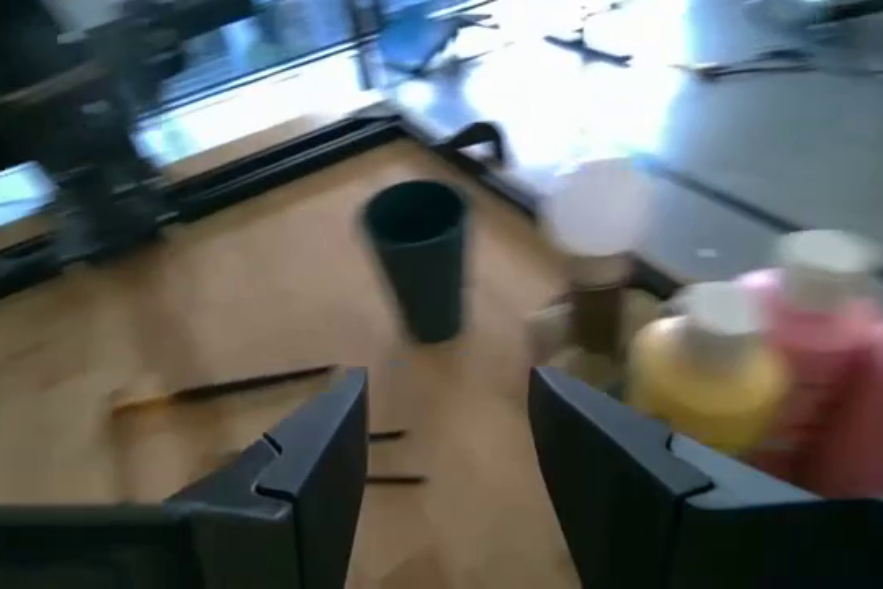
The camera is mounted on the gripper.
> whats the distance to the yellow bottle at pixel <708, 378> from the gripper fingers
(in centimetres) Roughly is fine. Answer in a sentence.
From the fingertips, the distance to the yellow bottle at pixel <708, 378> comes to 12 cm.
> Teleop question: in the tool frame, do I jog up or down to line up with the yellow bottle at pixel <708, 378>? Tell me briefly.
Shift down.
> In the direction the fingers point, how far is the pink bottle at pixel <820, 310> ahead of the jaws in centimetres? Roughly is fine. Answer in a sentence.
In the gripper's forward direction, the gap from the tips to the pink bottle at pixel <820, 310> measures 8 cm.
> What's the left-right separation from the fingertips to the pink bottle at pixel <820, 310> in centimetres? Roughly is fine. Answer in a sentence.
The arm's lateral step to align the jaws with the pink bottle at pixel <820, 310> is 14 cm right.
